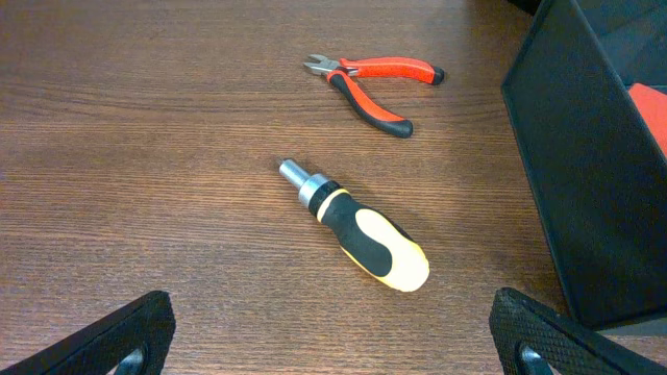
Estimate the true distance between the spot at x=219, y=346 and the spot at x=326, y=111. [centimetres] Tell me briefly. The distance separating the spot at x=219, y=346 and the spot at x=326, y=111 is roughly 17.3 cm.
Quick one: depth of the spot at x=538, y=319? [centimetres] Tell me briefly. From the lens, the spot at x=538, y=319 is about 7.4 cm away.
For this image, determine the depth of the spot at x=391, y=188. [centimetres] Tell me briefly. Along the camera's viewing axis, the spot at x=391, y=188 is 22.4 cm out.
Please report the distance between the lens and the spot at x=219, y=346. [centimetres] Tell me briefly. The camera sees the spot at x=219, y=346 at a depth of 17.9 cm.
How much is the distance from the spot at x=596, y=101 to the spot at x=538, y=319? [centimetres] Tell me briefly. The 3D distance between the spot at x=596, y=101 and the spot at x=538, y=319 comes to 14.5 cm.
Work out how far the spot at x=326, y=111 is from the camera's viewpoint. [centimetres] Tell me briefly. The spot at x=326, y=111 appears at a camera distance of 26.0 cm.
